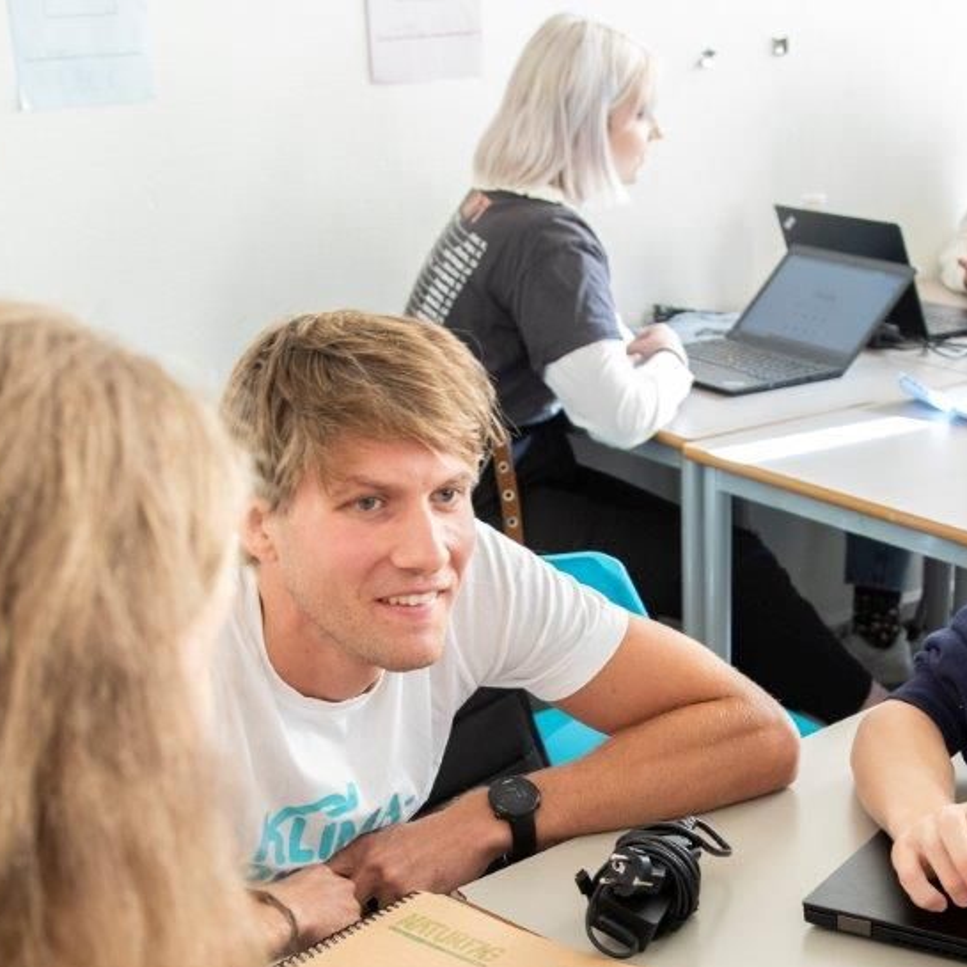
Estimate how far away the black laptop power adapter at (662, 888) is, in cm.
144.8
